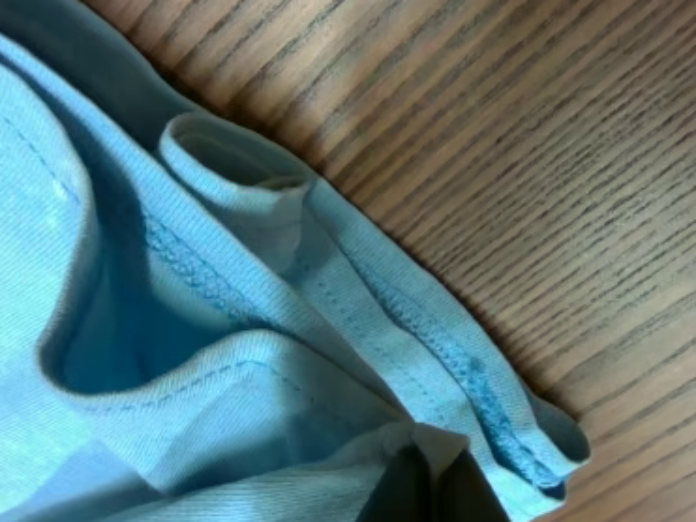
[request] What's the camera's distance to the spot at pixel 666,400?
[reply] about 15.3 cm
[request] Say how far the spot at pixel 666,400 is from the spot at pixel 302,92.
[reply] about 12.2 cm
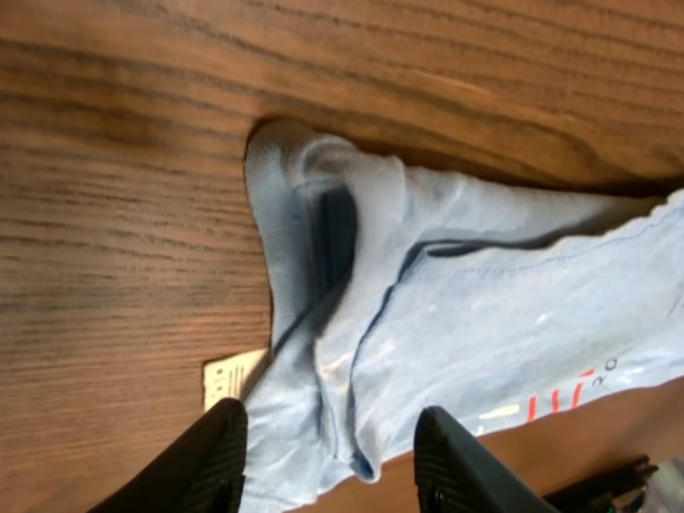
[request] What's the camera's distance to the spot at pixel 572,467?
[reply] about 47.2 cm
[request] Say how far the spot at pixel 402,364 is from the spot at pixel 498,102.
[reply] about 10.0 cm
